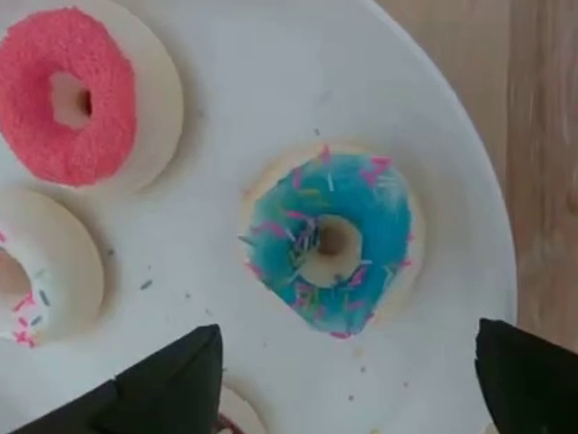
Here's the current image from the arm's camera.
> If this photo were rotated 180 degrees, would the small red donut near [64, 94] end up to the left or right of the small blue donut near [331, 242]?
Right
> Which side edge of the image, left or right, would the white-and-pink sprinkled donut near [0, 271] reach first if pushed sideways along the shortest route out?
Left
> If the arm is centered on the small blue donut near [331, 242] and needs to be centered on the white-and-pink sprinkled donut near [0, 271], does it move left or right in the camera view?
Left
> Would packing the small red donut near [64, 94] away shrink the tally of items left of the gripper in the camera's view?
Yes
